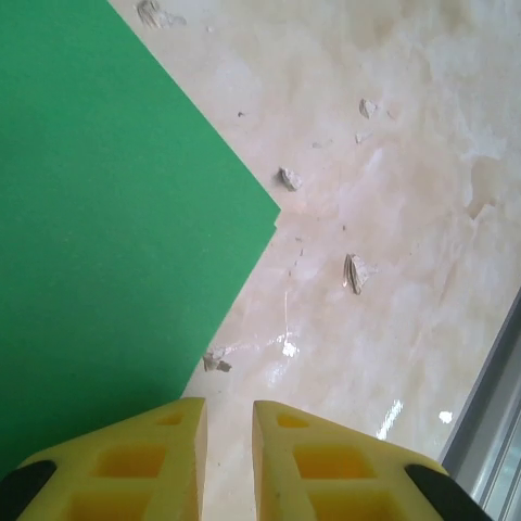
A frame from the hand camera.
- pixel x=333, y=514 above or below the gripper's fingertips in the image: below
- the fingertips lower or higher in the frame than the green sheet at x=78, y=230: lower
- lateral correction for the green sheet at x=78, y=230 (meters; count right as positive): -0.031
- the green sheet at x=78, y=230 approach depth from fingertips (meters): 0.011
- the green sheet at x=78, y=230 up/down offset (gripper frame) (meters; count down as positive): -0.040
